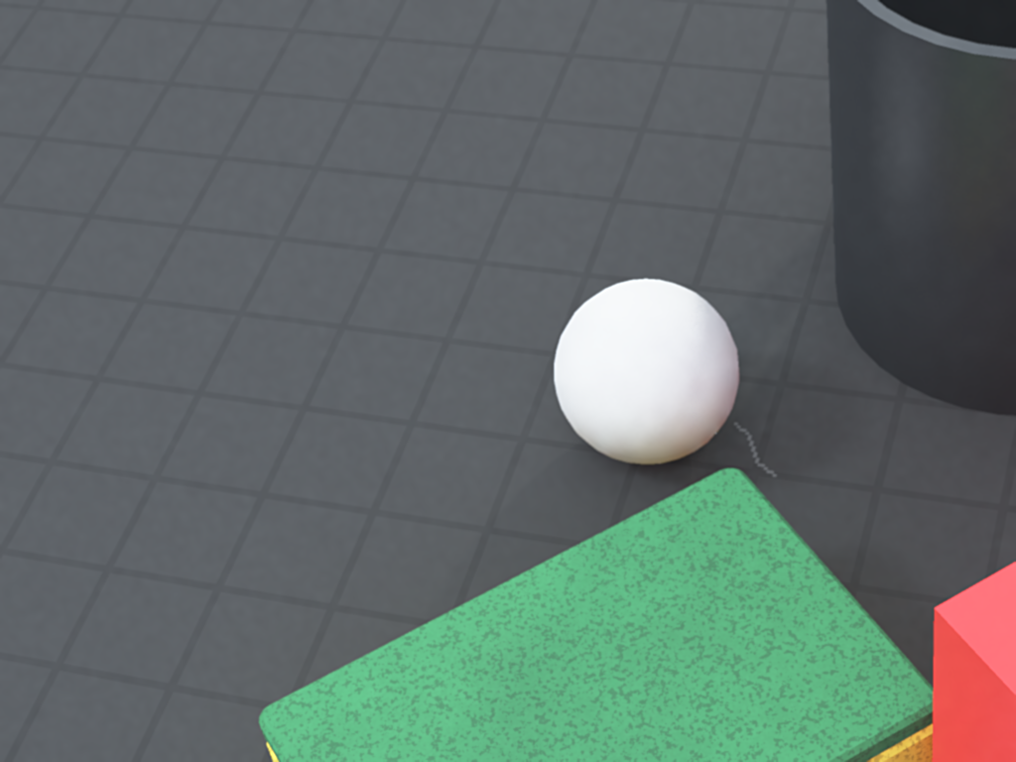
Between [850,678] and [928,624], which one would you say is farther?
[928,624]

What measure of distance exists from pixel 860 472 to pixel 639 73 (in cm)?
14.9

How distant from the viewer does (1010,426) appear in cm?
48.2

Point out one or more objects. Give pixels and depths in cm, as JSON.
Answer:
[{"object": "ball", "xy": [646, 371], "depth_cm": 45.9}]

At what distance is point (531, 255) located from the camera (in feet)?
1.77

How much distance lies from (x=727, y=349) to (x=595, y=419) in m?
0.03

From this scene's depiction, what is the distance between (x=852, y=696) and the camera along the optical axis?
1.320ft

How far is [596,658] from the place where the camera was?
41.5 centimetres

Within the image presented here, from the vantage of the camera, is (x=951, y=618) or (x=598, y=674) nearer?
(x=951, y=618)

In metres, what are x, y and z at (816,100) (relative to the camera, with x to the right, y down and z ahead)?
(0.078, -0.071, 0.564)

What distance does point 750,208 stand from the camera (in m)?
0.54

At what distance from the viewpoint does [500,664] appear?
0.42 m

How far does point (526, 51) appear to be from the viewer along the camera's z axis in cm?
59.3

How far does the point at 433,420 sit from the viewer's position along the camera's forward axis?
505mm

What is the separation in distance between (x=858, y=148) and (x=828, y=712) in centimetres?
12.4

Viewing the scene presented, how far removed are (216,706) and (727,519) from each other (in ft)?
0.37

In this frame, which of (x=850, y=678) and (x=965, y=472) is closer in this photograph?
(x=850, y=678)

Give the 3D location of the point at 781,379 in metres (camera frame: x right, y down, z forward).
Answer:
(0.062, 0.000, 0.500)
